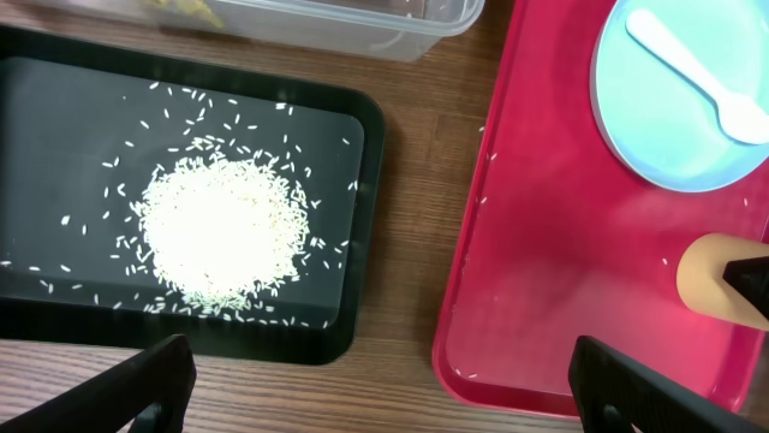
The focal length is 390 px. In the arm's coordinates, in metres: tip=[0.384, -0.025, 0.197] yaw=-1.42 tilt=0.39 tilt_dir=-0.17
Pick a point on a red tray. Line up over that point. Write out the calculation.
Red tray: at (578, 235)
Where the gripper would land: (348, 239)
Error right in the image ≈ 0.191 m
Error up in the image ≈ 0.001 m
Image right, in the arm's axes = (cos(yaw), sin(yaw)) = (cos(-1.42), sin(-1.42)) = (0.150, -0.989)
Image up, in the arm's axes = (-sin(yaw), cos(yaw)) = (0.989, 0.150)
Move = error right × image right + error up × image up = 0.191 × (0.150, -0.989) + 0.001 × (0.989, 0.150) = (0.030, -0.189) m
Goal = tip + move = (0.384, -0.025) + (0.030, -0.189) = (0.414, -0.214) m
Distance to move = √(0.030² + (-0.189)²) = 0.191 m
Lined up to begin with (within 0.02 m)? 0.191 ≥ 0.02, so no
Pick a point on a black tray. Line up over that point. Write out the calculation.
Black tray: at (41, 316)
Where the gripper would land: (348, 239)
Error right in the image ≈ -0.214 m
Error up in the image ≈ -0.053 m
Image right, in the arm's axes = (cos(yaw), sin(yaw)) = (cos(-1.42), sin(-1.42)) = (0.150, -0.989)
Image up, in the arm's axes = (-sin(yaw), cos(yaw)) = (0.989, 0.150)
Move = error right × image right + error up × image up = -0.214 × (0.150, -0.989) + (-0.053) × (0.989, 0.150) = (-0.085, 0.204) m
Goal = tip + move = (0.384, -0.025) + (-0.085, 0.204) = (0.299, 0.179) m
Distance to move = √((-0.085)² + 0.204²) = 0.221 m
Lined up to begin with (within 0.02 m)? 0.221 ≥ 0.02, so no
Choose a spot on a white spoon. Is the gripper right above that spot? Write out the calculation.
White spoon: at (743, 119)
Where the gripper would land: (348, 239)
Error right in the image ≈ 0.329 m
Error up in the image ≈ 0.099 m
Image right, in the arm's axes = (cos(yaw), sin(yaw)) = (cos(-1.42), sin(-1.42)) = (0.150, -0.989)
Image up, in the arm's axes = (-sin(yaw), cos(yaw)) = (0.989, 0.150)
Move = error right × image right + error up × image up = 0.329 × (0.150, -0.989) + 0.099 × (0.989, 0.150) = (0.147, -0.311) m
Goal = tip + move = (0.384, -0.025) + (0.147, -0.311) = (0.531, -0.336) m
Distance to move = √(0.147² + (-0.311)²) = 0.344 m
Lined up (within 0.02 m)? 0.344 ≥ 0.02, so no
